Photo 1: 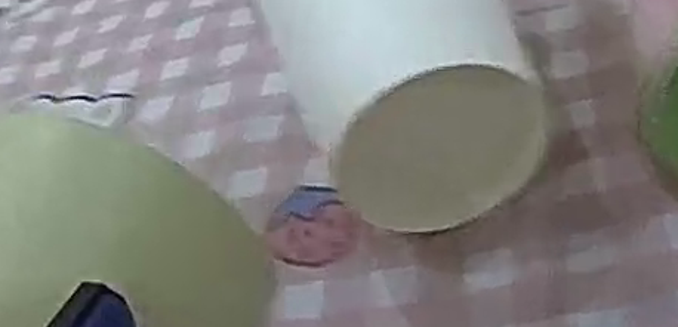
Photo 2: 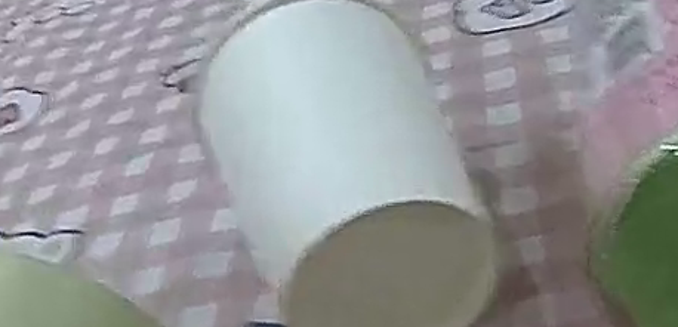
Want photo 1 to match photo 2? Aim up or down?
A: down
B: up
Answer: B
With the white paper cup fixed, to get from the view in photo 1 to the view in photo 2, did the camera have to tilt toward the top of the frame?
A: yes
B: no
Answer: A
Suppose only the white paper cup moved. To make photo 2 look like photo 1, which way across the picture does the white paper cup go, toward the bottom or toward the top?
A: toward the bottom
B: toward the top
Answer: B
